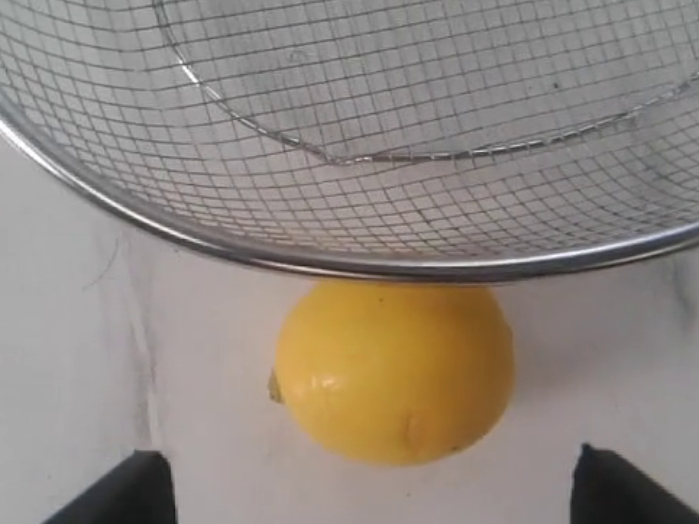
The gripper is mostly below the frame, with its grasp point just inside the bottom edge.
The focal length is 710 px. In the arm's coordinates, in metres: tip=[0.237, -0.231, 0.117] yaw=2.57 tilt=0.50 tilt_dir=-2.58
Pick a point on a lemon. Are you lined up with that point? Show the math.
Lemon: at (394, 375)
Spot straight below the gripper: (295, 443)
Offset right in the picture ≈ 0.016 m
Offset up in the picture ≈ 0.021 m
Picture right, in the arm's axes = (cos(yaw), sin(yaw)) = (cos(2.57), sin(2.57)) = (-0.841, 0.541)
Picture up, in the arm's axes = (-sin(yaw), cos(yaw)) = (-0.541, -0.841)
Move = offset right × picture right + offset up × picture up = 0.016 × (-0.841, 0.541) + 0.021 × (-0.541, -0.841) = (-0.025, -0.009) m
New position = tip + move = (0.237, -0.231) + (-0.025, -0.009) = (0.212, -0.240) m
Distance to move = √((-0.025)² + (-0.009)²) = 0.027 m
Lined up (within 0.02 m)? 0.027 ≥ 0.02, so no
